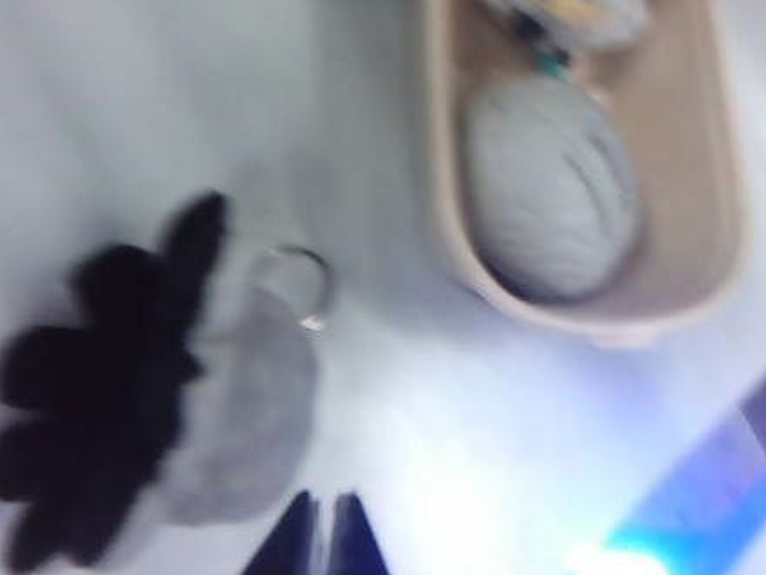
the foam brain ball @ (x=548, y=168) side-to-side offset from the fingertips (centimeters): right: 4.9
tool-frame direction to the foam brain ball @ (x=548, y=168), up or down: down
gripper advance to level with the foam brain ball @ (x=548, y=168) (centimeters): 14.0
